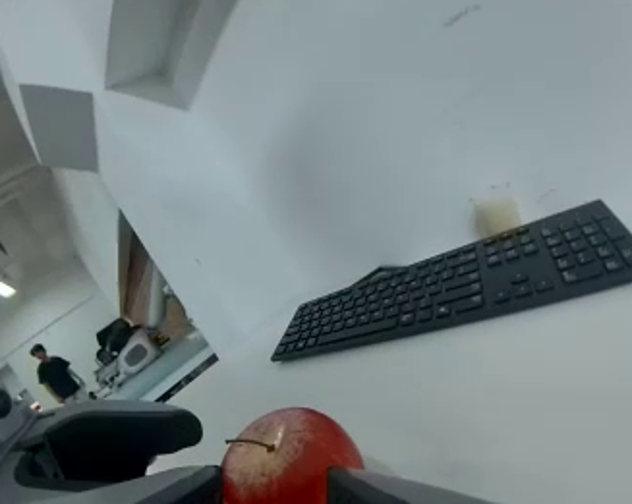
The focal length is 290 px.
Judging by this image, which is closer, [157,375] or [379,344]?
[379,344]

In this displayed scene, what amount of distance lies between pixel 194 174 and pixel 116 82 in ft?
1.112

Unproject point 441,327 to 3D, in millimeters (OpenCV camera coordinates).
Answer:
(126, 70, 278)

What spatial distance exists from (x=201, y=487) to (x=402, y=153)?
1.580ft

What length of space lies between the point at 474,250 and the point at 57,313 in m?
5.611

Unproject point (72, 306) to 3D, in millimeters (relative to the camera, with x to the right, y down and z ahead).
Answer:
(-4051, 718, 3851)

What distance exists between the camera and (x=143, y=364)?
47.61 inches

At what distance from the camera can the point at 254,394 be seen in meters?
0.367

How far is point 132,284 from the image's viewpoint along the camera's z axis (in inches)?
111.31

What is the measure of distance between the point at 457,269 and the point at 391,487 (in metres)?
0.298

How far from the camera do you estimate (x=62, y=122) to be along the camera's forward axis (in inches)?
26.84

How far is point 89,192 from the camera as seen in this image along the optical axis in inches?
60.25

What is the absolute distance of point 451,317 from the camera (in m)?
0.274

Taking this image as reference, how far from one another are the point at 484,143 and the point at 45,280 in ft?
18.737

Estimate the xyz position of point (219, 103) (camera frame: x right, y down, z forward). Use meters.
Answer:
(-0.215, -0.360, 0.661)

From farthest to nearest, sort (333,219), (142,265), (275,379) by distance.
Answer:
(142,265) → (333,219) → (275,379)

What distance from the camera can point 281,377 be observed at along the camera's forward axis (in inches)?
14.69

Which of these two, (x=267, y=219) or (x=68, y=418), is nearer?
(x=68, y=418)

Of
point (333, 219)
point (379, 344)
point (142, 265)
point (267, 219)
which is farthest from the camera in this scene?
point (142, 265)

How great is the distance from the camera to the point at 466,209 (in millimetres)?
427

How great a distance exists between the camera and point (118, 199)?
930 mm

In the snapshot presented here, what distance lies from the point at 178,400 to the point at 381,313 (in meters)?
0.444

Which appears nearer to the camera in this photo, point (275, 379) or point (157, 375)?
point (275, 379)
